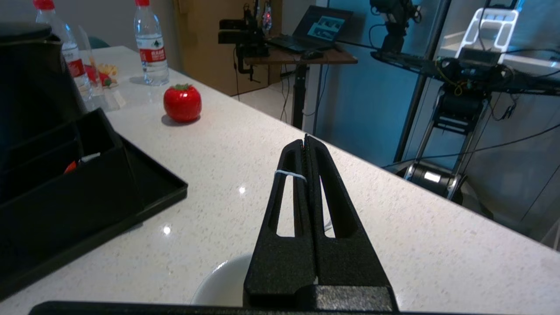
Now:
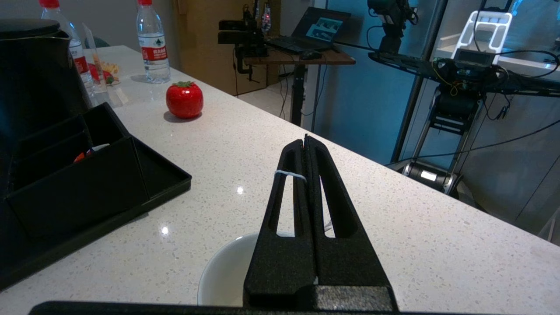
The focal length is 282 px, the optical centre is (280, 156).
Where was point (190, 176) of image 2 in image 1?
[186, 184]
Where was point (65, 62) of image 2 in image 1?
[58, 67]
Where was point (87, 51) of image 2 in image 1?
[84, 53]
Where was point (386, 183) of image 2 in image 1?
[389, 189]
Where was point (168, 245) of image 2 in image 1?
[162, 258]
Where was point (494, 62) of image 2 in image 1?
[500, 61]
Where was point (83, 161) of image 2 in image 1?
[73, 172]
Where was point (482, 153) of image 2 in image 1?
[487, 153]
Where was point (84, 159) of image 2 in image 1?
[74, 170]
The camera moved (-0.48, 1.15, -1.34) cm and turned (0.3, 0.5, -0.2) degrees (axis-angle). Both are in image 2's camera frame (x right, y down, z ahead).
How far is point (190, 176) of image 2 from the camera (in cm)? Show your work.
In image 1: (186, 184)
Lens distortion: small
Corrected for the turn = (186, 184) rotated by (-0.3, -0.5, 0.2) degrees = (183, 185)
Disparity in y = 185 − 176 = 9 px, too small to triangulate
Estimated depth ≈ 39.6 cm
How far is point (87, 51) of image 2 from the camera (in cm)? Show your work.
In image 1: (84, 53)
Lens distortion: small
Corrected for the turn = (84, 53) rotated by (-0.3, -0.5, 0.2) degrees = (81, 53)
Disparity in x = 81 − 87 = -6 px, too small to triangulate
Estimated depth ≈ 61.3 cm
